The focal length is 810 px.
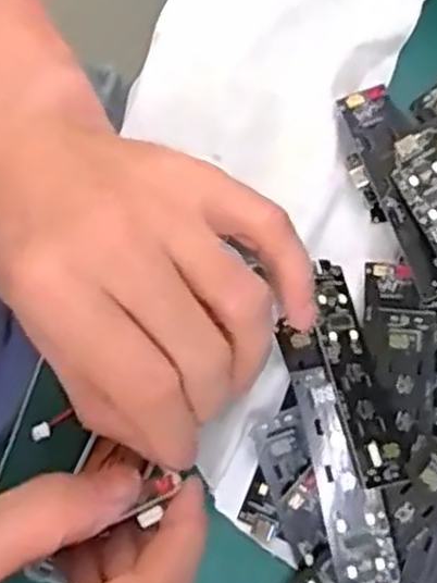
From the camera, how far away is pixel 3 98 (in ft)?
0.940

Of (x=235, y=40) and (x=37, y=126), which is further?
(x=235, y=40)

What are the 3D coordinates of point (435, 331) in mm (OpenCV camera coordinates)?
(86, 16, 316)

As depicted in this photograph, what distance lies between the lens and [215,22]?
0.351m

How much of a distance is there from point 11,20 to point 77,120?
4.8 cm

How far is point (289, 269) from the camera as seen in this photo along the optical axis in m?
0.267

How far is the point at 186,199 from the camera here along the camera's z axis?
0.258 metres

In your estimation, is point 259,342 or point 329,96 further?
point 329,96

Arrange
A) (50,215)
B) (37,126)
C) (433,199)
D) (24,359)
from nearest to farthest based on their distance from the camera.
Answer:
(50,215), (37,126), (433,199), (24,359)

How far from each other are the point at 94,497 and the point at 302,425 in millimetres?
92

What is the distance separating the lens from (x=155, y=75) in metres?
0.354

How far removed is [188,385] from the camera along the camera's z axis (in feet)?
0.826

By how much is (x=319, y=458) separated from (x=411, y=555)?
5.1cm

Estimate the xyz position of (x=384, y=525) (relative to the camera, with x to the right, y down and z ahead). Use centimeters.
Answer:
(6.3, 8.8, 31.0)

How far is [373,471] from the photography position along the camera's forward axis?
303 millimetres

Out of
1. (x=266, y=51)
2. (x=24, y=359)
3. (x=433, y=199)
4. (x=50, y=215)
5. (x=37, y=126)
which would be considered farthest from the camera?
(x=24, y=359)

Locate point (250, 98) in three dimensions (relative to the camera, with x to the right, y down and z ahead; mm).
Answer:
(14, -85, 348)

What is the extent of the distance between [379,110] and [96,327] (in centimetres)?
15.7

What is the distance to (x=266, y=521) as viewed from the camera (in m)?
0.336

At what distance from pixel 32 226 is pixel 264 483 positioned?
5.92 inches

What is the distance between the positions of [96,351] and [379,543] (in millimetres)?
139

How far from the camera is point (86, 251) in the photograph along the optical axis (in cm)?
24.5

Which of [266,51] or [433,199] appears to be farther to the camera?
[266,51]
